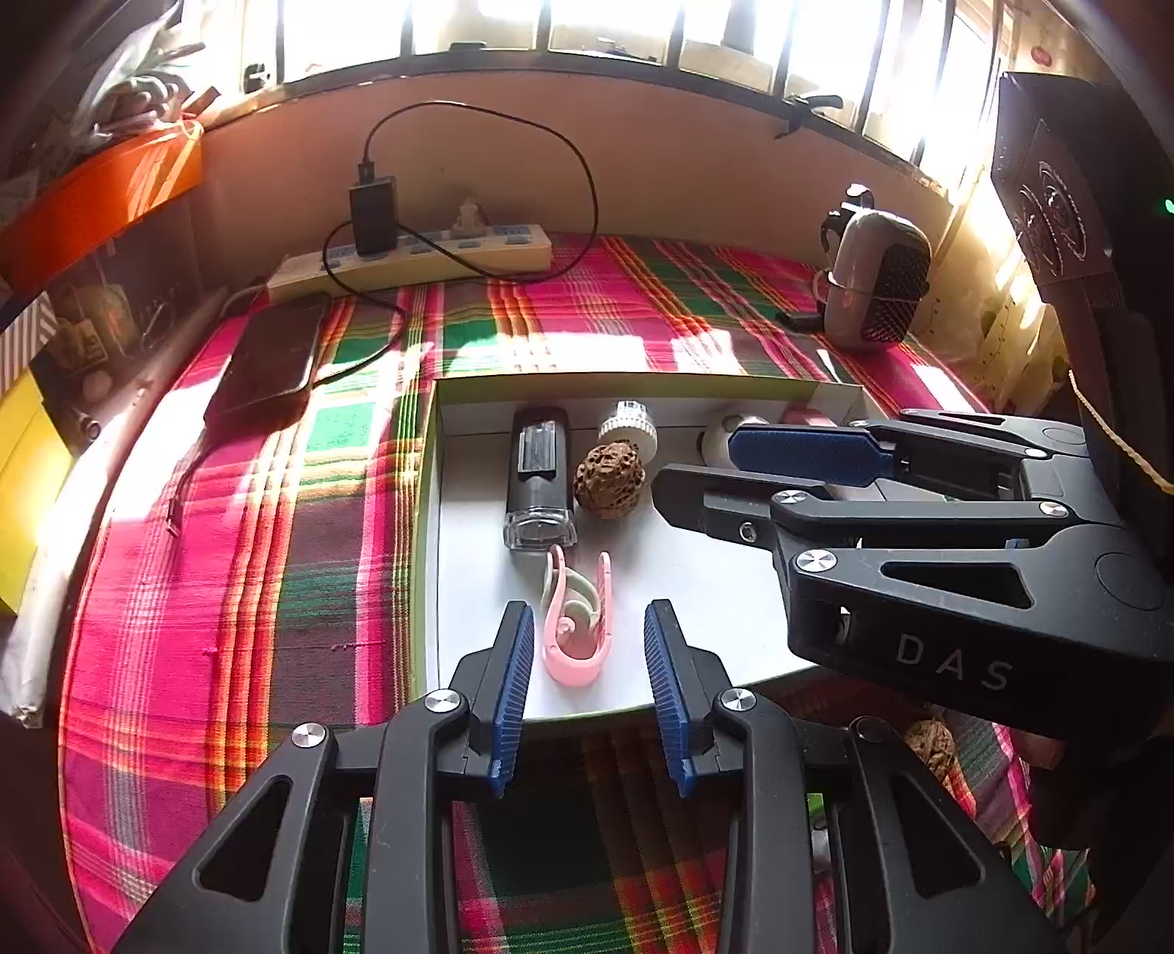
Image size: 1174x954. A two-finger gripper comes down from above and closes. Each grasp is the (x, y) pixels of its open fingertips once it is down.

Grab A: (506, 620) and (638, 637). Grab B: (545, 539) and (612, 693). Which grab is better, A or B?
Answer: A

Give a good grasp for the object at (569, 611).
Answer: [[508, 615], [635, 625]]

